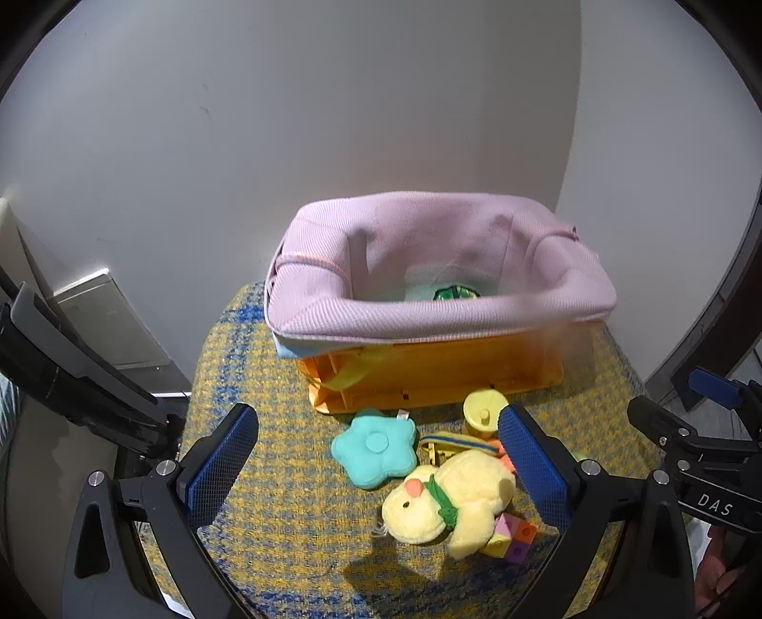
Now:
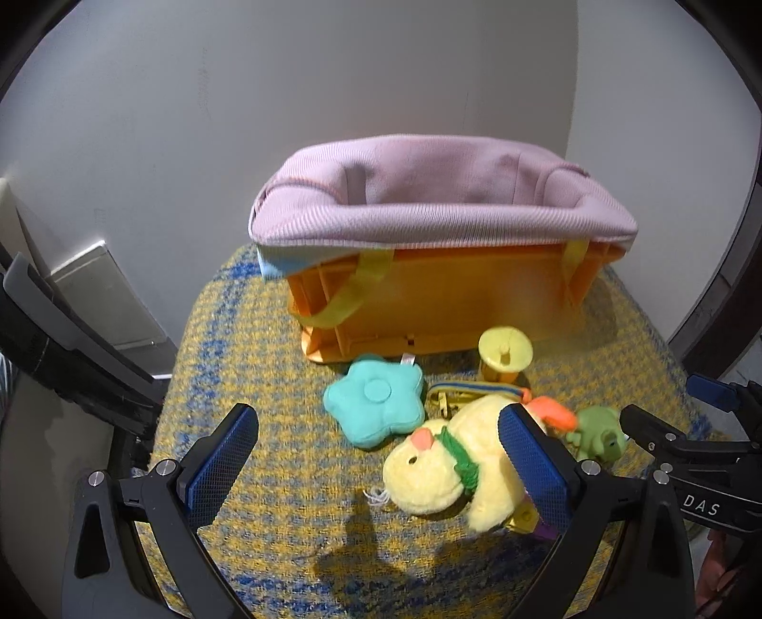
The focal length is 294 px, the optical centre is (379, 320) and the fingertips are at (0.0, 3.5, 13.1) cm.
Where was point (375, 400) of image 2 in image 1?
[375, 451]
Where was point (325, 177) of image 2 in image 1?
[330, 252]
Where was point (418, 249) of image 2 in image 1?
[414, 343]
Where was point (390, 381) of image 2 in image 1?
[387, 434]
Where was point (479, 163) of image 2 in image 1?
[474, 222]
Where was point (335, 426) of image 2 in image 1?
[341, 470]
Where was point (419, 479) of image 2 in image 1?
[411, 520]
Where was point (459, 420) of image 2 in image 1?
[444, 471]
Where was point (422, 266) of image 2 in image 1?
[417, 348]
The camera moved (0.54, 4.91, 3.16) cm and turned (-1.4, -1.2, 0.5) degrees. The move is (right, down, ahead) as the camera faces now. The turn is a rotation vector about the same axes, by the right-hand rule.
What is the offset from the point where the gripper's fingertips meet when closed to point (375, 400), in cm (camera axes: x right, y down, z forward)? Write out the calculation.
Match in image 1: (375, 451)
Lens distortion: too large to triangulate
Depth ≈ 21.2 cm
Right of the camera ≈ -0.2 cm
Down from the camera ≈ 6.0 cm
Offset = (right, down, depth) − fingertips = (-0.2, 6.0, 21.2) − (0.0, 3.5, 13.1) = (-0.2, 2.5, 8.1) cm
If I closed now, would that point be between the fingertips? no
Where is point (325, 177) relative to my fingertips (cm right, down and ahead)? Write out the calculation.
Match in image 1: (330, 252)
Lens distortion: too large to triangulate
Depth ≈ 20.3 cm
Right of the camera ≈ -4.2 cm
Down from the camera ≈ -10.9 cm
Offset = (right, down, depth) − fingertips = (-4.2, -10.9, 20.3) − (0.0, 3.5, 13.1) = (-4.2, -14.4, 7.2) cm
If I closed now, would that point be between the fingertips? no
